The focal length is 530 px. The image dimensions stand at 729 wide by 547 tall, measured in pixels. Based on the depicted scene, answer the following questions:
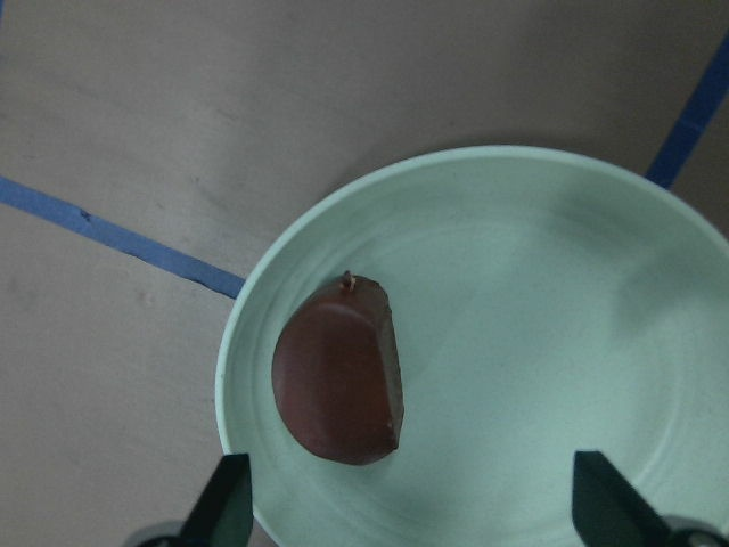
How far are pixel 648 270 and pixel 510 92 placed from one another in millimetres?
78

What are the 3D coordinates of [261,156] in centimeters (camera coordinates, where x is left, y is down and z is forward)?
(3.9, -4.2, 19.2)

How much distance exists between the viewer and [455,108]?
0.18 m

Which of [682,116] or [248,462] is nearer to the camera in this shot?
[248,462]

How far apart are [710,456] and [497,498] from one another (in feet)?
0.27

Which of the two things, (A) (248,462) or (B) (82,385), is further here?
(B) (82,385)

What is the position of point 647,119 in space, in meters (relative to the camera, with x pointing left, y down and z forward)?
(-0.093, -0.051, 0.175)

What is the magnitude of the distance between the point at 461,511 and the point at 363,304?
0.12 meters

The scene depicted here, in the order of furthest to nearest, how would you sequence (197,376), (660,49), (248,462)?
(197,376) → (660,49) → (248,462)

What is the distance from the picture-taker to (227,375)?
0.635ft

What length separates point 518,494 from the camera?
0.22 metres

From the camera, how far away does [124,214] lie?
0.20m

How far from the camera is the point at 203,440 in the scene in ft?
0.77

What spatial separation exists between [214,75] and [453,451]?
17.3cm

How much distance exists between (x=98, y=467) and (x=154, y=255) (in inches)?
4.42

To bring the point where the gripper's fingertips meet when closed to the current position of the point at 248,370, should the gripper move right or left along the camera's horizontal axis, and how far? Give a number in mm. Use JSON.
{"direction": "left", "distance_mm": 58}

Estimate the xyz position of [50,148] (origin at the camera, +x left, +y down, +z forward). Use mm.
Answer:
(121, -47, 200)

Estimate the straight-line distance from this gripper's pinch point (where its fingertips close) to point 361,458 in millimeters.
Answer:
26

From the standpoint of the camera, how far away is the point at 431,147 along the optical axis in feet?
0.61

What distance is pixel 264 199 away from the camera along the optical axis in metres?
0.20

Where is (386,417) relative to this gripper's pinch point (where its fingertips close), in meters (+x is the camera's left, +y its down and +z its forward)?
(0.006, -0.010, 0.015)

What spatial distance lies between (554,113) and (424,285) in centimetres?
7.5

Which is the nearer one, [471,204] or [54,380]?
[471,204]

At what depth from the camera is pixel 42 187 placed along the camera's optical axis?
205 mm

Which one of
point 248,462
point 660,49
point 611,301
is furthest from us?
point 611,301

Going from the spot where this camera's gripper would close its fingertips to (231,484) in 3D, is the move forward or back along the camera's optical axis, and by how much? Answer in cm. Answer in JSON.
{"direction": "back", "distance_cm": 3.3}

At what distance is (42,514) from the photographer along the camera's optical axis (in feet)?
0.85
